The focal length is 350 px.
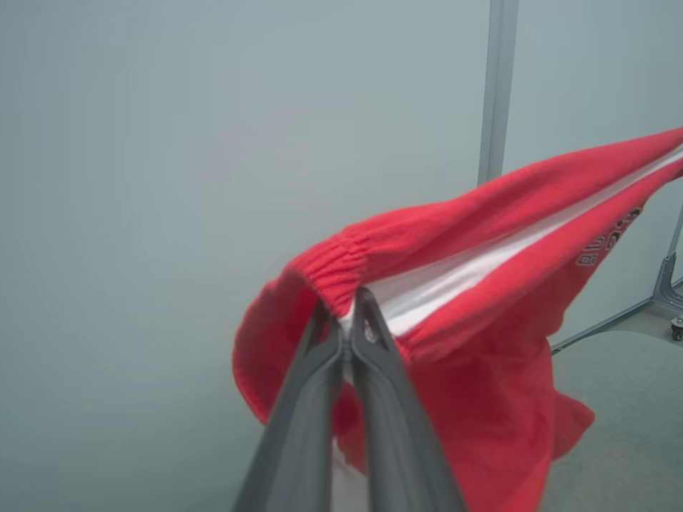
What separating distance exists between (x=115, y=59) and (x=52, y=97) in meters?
0.063

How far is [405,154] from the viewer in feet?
1.654

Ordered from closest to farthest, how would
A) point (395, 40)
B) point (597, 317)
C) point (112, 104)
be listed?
1. point (112, 104)
2. point (395, 40)
3. point (597, 317)

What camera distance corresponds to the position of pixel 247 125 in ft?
1.301

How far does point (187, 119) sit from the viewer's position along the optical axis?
1.200 feet

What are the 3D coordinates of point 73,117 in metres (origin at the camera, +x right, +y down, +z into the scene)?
(-0.242, -0.126, 0.321)

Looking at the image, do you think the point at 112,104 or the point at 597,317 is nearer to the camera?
the point at 112,104

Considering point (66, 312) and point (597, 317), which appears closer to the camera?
point (66, 312)

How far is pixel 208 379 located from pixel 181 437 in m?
0.103

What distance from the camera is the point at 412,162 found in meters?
0.514

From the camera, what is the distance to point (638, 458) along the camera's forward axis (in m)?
0.358

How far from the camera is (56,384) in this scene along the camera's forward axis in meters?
0.407

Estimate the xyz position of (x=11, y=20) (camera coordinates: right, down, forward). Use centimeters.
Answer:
(-27.1, -19.4, 28.3)

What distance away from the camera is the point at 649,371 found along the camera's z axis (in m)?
0.500

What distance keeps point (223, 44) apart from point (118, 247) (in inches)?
9.36

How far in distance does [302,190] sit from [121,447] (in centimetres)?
43.1

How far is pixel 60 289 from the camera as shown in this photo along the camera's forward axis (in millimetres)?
371

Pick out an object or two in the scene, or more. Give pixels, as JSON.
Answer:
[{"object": "white inner band", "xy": [442, 294]}]
